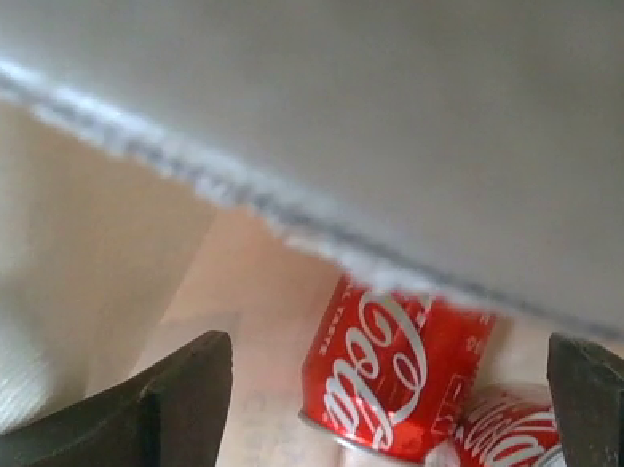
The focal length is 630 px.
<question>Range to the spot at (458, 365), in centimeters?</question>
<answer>Around 22.3 cm</answer>
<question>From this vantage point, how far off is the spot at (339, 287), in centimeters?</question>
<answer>Around 23.7 cm</answer>
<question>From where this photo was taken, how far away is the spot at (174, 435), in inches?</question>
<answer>Around 4.4 in</answer>
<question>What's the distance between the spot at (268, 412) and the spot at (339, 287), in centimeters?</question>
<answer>Around 5.6 cm</answer>
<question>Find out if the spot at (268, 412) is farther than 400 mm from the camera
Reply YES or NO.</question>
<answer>NO</answer>
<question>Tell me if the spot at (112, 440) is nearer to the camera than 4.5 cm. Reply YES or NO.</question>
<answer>NO</answer>
